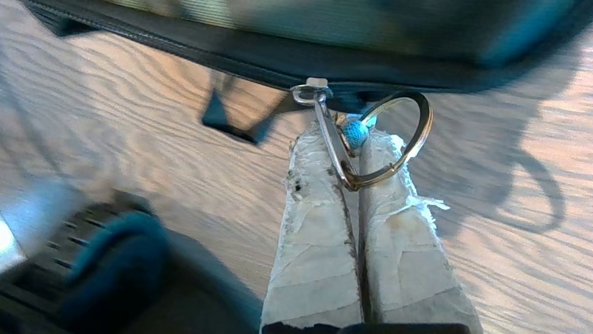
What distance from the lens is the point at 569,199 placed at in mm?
270

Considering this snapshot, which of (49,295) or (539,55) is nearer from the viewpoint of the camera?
(539,55)

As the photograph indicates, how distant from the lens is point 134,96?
40.4 centimetres

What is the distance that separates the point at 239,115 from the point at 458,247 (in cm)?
22.5

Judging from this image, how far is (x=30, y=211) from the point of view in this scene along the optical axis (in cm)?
65.5

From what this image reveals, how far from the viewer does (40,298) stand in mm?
388

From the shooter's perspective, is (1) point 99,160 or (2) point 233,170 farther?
(1) point 99,160

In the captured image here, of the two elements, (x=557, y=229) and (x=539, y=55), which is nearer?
(x=539, y=55)

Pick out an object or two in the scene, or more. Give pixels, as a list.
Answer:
- metal zipper pull ring (403, 136)
- zipper slider (309, 90)

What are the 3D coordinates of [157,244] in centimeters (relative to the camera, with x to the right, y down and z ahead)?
(-17.4, 9.7, 49.5)

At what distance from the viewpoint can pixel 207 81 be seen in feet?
1.16

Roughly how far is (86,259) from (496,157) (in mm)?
398

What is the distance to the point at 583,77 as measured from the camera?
0.744ft

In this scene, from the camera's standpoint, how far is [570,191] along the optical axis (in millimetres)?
266

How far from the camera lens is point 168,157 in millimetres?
433

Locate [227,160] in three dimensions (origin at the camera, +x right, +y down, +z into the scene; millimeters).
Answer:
(-70, -7, 397)

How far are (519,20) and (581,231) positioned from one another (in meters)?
0.17

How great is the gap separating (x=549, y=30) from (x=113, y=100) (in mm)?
398
